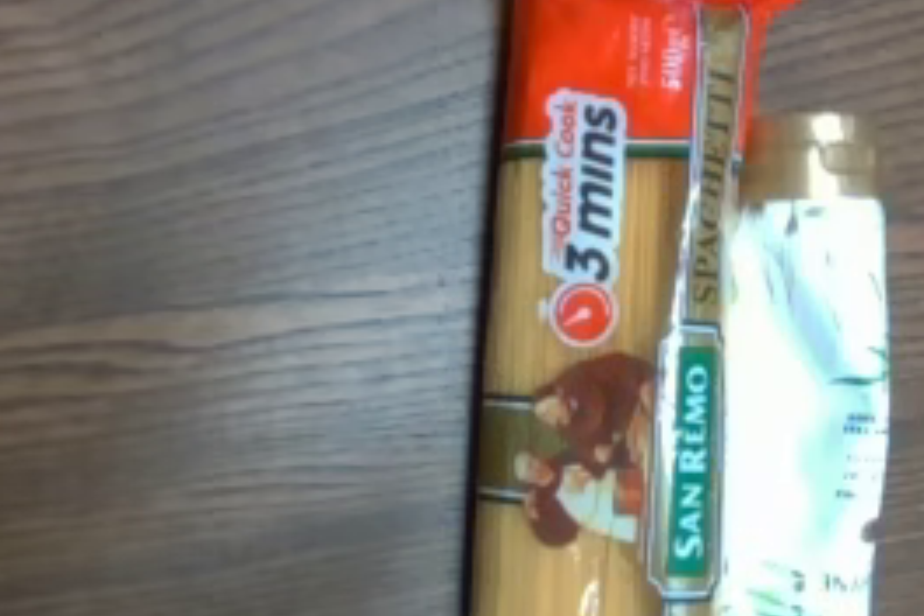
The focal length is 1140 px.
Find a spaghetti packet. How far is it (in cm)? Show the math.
Pixel: (638, 43)
Opposite edges: (476, 440), (717, 459)
Apparent size = sqrt((717 - 476)^2 + (459 - 440)^2) = 242 px
Real size: about 7.3 cm
Distance from the camera = focal length * real size / apparent size = 1140 * 7.3 / 242 = 34.4 cm
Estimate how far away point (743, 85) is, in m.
0.338
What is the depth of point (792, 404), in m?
0.349
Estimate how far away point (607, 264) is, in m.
0.337
